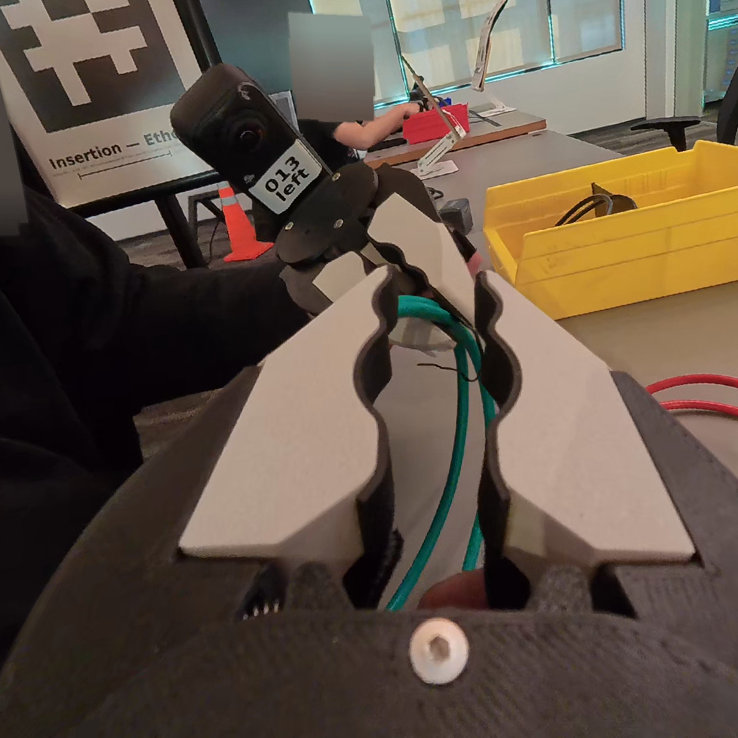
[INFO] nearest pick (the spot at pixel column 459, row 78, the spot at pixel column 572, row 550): the spot at pixel column 572, row 550
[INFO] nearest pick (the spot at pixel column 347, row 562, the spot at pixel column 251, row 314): the spot at pixel column 347, row 562
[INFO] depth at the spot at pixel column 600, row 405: 8.2 centimetres
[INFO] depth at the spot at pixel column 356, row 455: 7.9 centimetres
